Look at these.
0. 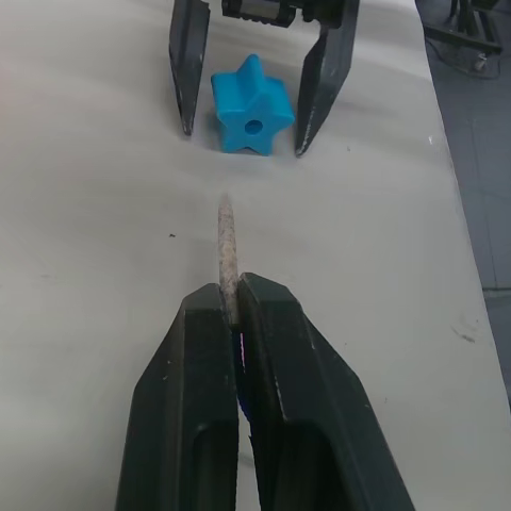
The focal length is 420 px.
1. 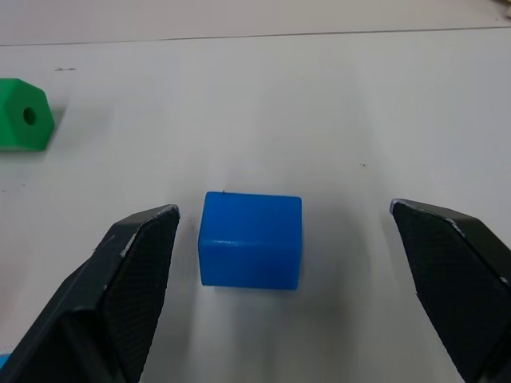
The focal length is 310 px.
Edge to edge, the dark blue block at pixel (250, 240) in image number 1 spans 1.1 inches.
